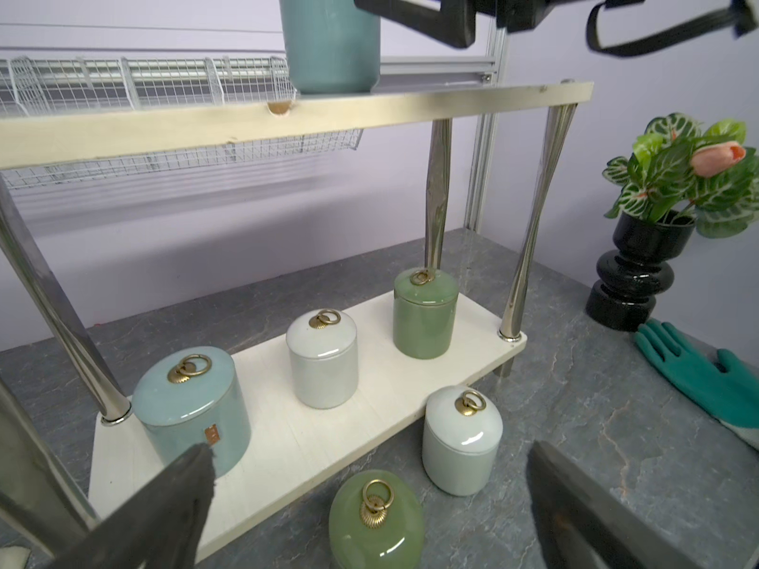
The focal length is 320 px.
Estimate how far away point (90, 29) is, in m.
0.446
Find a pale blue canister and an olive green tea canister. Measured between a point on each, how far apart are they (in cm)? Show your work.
Pale blue canister: at (189, 401), depth ≈ 25.6 cm
Olive green tea canister: at (375, 510), depth ≈ 24.3 cm
Offset in the image plane ≈ 16.6 cm
Depth offset = 25.6 − 24.3 = 1.3 cm
Straight-line distance = √(offset in the image plane² + depth offset²) = √(16.6² + 1.3²) = 16.7 cm
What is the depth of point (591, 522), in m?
0.068
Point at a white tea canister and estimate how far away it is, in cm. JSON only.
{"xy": [464, 427], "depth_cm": 30.5}
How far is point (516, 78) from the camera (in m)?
0.765
